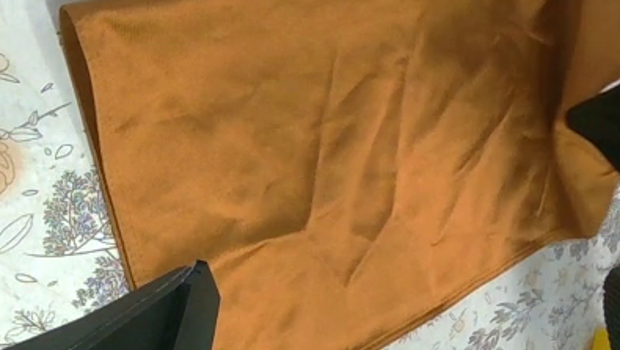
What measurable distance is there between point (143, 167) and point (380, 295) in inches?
6.93

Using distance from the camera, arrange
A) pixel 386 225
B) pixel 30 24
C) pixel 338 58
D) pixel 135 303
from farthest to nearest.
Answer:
pixel 386 225
pixel 338 58
pixel 30 24
pixel 135 303

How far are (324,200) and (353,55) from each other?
8.6 centimetres

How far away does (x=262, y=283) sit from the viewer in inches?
14.85

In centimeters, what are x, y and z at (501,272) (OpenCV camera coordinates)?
(14.7, 7.5, 50.1)

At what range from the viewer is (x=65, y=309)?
1.056 ft

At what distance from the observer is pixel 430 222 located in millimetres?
450

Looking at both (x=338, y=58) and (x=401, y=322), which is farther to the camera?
(x=401, y=322)

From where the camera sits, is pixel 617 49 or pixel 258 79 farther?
pixel 617 49

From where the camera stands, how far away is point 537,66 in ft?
1.619

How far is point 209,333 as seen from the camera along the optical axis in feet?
0.493

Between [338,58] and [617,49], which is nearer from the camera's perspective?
[338,58]

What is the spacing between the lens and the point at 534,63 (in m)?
0.492

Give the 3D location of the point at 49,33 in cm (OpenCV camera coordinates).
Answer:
(-10.8, -6.0, 30.5)

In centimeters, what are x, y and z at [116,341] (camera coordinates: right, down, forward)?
(-2.8, 2.5, 10.6)

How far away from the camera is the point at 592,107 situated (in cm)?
41.0

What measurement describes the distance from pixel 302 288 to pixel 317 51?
0.135 meters

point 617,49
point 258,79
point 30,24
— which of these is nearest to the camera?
point 30,24

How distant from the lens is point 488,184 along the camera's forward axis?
482mm

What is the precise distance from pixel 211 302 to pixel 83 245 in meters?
0.189

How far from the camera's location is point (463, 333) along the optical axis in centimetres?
48.9

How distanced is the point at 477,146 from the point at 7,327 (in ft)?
1.018

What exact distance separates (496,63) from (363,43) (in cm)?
12.7
